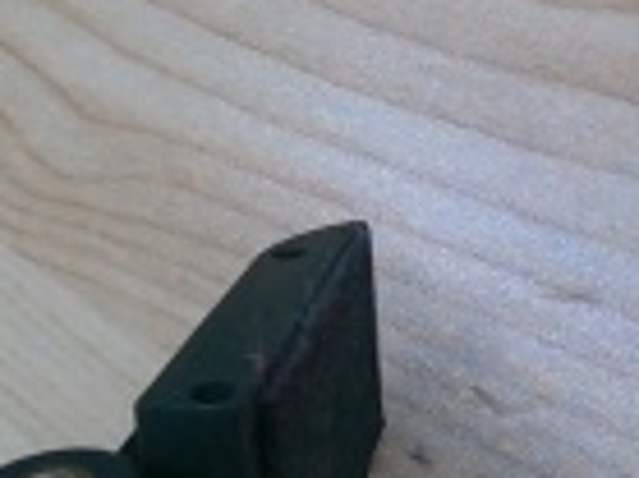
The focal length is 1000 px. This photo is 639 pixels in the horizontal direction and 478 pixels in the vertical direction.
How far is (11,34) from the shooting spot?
0.149 metres

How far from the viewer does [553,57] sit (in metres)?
0.129

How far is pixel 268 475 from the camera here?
0.225 ft

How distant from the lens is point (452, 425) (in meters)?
0.107

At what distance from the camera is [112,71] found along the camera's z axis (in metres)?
0.142

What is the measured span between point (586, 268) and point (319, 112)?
0.041 m

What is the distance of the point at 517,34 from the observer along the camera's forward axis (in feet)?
0.434

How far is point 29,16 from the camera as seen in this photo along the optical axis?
15.0 centimetres

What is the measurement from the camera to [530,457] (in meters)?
0.103

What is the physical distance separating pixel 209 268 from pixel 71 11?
0.156 ft

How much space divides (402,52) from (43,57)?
4.8 cm

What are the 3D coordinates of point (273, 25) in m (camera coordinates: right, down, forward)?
(-0.005, -0.029, 0.141)

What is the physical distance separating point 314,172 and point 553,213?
0.030 meters

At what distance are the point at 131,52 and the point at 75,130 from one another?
0.014 metres

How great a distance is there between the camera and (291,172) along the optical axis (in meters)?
0.128

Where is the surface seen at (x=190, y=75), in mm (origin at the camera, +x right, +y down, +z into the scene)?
(-16, -21, 139)

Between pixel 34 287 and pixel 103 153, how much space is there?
1.9 centimetres

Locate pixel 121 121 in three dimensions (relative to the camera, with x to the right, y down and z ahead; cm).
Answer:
(-2.4, -1.5, 13.8)
